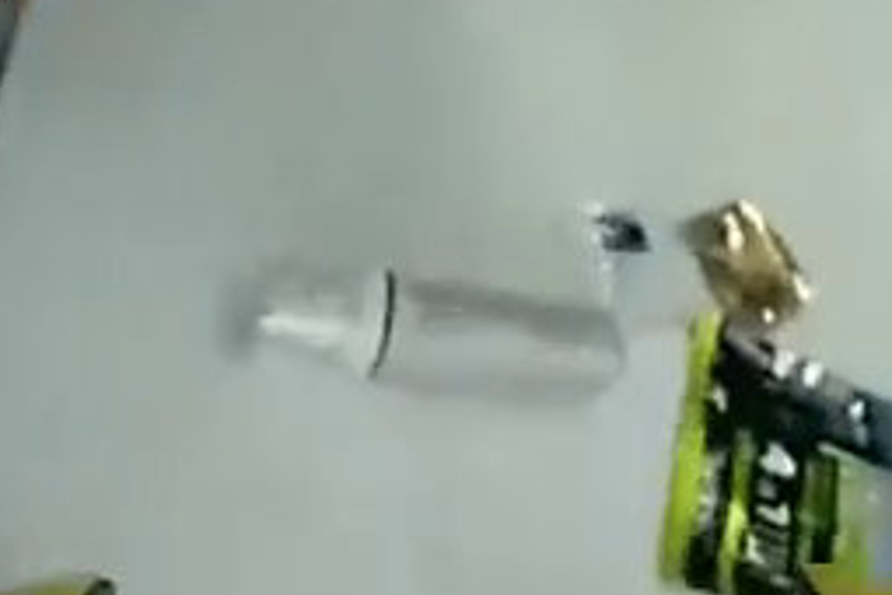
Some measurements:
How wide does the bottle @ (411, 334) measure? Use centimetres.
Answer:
Something like 3.5 centimetres.
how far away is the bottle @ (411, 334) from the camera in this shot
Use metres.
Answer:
Roughly 0.227 metres.
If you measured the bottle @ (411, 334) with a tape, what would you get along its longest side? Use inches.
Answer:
I'd say 4.9 inches.
